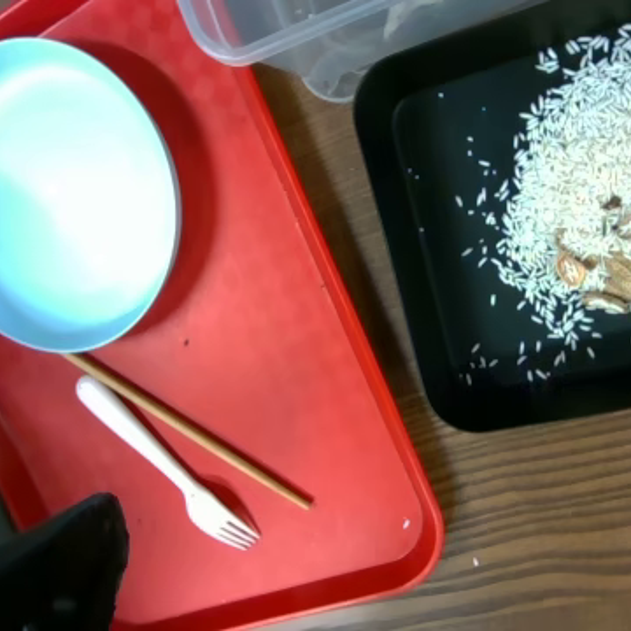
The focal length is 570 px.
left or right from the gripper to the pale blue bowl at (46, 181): left
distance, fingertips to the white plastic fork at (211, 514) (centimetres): 31.2
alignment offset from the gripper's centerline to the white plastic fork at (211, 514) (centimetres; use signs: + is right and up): [-12.2, -19.9]
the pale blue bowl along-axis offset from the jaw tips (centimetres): 28.2
